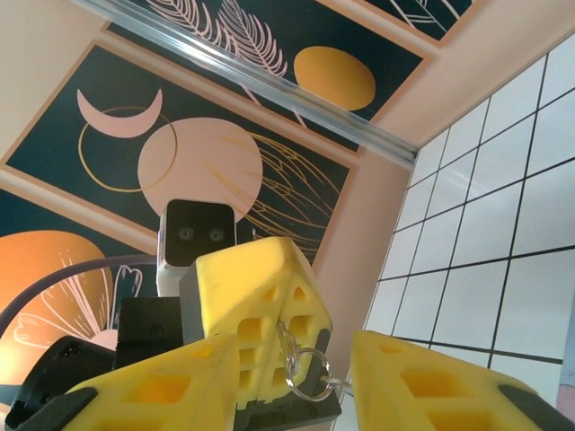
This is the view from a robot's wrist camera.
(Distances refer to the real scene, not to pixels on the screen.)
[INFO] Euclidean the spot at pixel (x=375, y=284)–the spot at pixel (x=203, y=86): 550 mm.
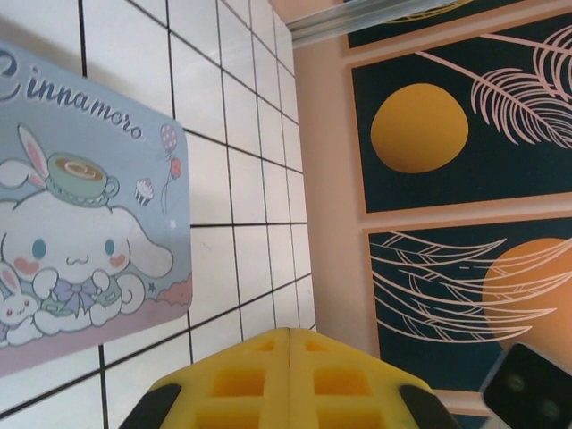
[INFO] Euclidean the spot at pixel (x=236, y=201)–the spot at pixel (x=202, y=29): 207 mm.
